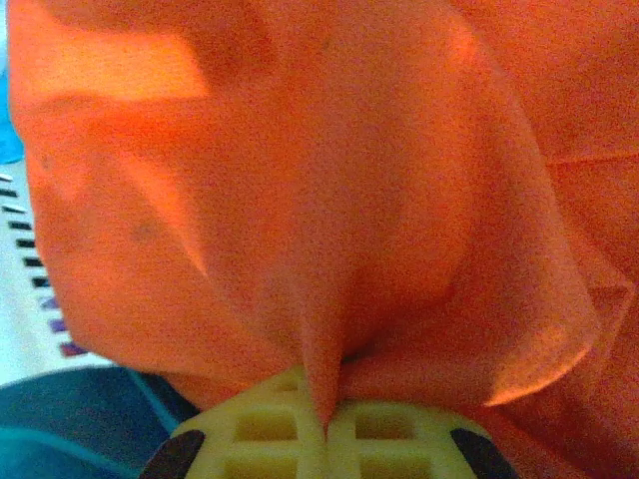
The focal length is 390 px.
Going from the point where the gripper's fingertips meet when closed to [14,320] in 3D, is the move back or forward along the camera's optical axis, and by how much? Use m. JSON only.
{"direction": "forward", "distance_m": 0.035}

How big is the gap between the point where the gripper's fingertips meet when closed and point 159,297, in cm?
4.9

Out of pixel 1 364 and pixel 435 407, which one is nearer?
pixel 435 407

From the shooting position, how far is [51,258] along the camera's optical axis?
0.372 ft

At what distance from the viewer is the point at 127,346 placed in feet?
0.34

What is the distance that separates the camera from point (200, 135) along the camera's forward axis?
0.10 metres

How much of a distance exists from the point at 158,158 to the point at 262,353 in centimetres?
5.8

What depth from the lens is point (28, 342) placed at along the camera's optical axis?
124mm

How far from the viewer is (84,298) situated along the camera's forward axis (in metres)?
0.11

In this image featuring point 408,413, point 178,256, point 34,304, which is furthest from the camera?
point 34,304

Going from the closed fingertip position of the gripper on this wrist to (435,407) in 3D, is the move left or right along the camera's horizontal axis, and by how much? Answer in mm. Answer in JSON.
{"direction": "right", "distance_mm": 19}

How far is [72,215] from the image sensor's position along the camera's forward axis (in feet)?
0.37

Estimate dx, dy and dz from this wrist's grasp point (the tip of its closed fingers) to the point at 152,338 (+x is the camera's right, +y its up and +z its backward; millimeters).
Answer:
(-46, 10, -9)

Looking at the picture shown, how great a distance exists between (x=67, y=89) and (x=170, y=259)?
56 millimetres

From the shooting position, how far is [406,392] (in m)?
0.07

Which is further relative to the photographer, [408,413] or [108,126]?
[108,126]

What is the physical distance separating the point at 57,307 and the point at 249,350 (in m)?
0.08

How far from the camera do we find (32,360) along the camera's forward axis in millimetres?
120

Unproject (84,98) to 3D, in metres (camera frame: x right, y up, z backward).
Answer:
(-0.065, 0.040, -0.107)

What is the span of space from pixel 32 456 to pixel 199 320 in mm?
52

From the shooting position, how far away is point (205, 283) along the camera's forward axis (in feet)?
0.33

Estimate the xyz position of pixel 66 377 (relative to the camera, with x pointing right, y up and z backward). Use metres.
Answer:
(-0.076, -0.040, -0.116)

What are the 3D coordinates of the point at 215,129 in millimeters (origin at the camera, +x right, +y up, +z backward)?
(-27, 29, -101)

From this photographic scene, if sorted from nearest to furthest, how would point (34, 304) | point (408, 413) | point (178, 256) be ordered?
point (408, 413)
point (178, 256)
point (34, 304)

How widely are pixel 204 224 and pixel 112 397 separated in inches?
2.47

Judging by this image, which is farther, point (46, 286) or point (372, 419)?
point (46, 286)

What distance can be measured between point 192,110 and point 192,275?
43 millimetres
